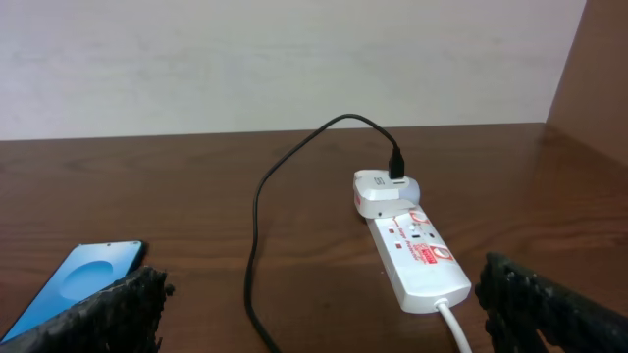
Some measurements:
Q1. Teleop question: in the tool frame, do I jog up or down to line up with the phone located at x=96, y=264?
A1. Down

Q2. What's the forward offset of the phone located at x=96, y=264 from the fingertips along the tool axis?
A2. About 6.8 in

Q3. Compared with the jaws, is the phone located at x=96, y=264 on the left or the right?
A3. Left

